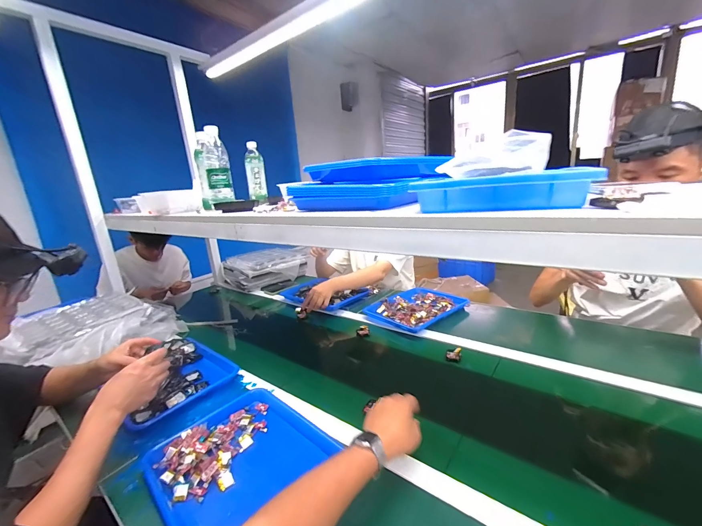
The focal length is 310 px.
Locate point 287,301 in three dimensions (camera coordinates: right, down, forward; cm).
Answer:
(-25.8, 15.6, 123.5)

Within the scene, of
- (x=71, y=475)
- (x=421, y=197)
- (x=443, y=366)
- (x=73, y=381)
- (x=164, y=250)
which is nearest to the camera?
(x=421, y=197)

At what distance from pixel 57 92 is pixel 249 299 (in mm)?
1005

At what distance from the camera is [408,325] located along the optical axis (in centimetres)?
92.3

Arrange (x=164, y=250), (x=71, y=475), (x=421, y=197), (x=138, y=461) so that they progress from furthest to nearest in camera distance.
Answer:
(x=164, y=250) > (x=138, y=461) > (x=71, y=475) > (x=421, y=197)

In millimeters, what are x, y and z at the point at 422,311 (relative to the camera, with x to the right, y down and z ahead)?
(235, 158, 1005)

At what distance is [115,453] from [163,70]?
1.581 metres

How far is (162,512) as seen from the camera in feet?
1.522

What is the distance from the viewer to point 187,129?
4.309ft

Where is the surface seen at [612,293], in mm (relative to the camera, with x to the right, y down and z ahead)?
(757, 88, 886)

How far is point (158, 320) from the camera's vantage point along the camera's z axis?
0.979 m

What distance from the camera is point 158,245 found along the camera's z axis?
5.315 feet

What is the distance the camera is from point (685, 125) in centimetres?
66.6

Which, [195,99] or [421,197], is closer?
[421,197]

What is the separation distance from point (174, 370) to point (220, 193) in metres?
0.481

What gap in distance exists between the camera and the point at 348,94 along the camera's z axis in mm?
2582

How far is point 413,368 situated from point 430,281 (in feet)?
4.740

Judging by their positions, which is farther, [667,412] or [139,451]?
[667,412]

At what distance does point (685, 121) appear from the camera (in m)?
0.664

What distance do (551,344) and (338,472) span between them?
0.835 metres

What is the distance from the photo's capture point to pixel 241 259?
1472 mm

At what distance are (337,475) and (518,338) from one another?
70.7 centimetres

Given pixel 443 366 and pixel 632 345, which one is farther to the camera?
pixel 443 366
